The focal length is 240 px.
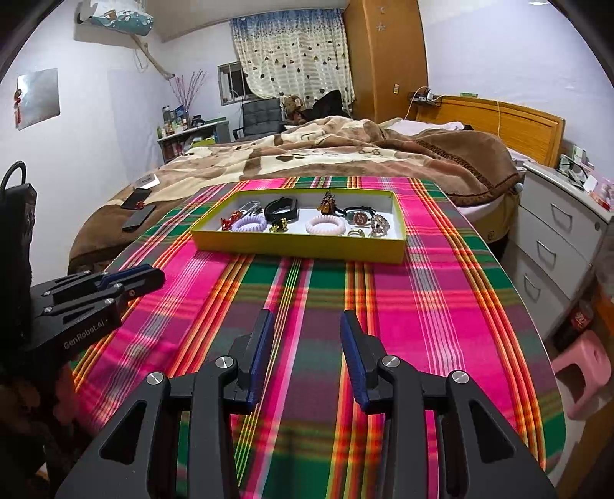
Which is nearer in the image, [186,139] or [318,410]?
[318,410]

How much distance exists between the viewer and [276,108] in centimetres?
224.1

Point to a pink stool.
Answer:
(583,369)

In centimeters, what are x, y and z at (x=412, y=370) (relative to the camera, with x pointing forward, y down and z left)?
(7.1, 4.0, -3.8)

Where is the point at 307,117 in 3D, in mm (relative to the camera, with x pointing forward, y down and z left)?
(2174, -1474, -20)

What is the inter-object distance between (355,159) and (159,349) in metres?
0.892

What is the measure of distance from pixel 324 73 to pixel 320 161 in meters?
2.167

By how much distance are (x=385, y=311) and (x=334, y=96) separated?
2.777m

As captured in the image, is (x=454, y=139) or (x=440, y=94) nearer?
(x=454, y=139)

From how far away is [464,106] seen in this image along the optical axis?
1.100 m

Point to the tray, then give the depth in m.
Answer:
[299,246], 0.272 m

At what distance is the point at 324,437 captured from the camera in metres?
0.120

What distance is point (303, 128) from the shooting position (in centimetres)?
141.6

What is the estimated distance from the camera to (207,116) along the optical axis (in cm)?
229.6

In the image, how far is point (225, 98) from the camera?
2.255 meters

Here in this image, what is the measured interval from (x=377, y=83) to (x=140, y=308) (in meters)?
2.231

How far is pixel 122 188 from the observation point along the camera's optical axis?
152.9cm

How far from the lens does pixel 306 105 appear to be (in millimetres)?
2330

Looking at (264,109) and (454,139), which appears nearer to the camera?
(454,139)
